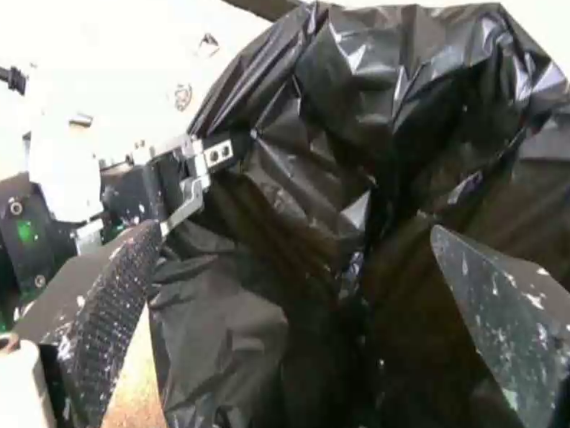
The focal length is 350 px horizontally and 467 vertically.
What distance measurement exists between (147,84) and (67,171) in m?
0.57

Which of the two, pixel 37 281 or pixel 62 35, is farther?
pixel 62 35

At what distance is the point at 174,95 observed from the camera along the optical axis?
2.216 ft

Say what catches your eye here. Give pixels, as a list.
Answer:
- trash bag [372, 135]

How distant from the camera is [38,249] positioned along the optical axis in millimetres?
181

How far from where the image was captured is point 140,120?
669 mm

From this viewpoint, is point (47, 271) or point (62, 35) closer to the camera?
point (47, 271)

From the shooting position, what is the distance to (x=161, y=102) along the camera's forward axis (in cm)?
67.6

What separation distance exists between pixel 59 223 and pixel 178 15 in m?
0.66

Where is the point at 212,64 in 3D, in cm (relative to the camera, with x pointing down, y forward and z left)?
(-22.1, 68.2, 14.3)

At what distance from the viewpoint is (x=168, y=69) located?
701mm

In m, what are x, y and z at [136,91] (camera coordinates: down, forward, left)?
(-0.186, 0.695, 0.302)

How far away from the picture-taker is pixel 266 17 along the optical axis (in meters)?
0.69

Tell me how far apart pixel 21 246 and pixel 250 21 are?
61.4 centimetres

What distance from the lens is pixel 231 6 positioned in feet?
2.39

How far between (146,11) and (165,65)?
0.15m

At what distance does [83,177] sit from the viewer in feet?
0.61
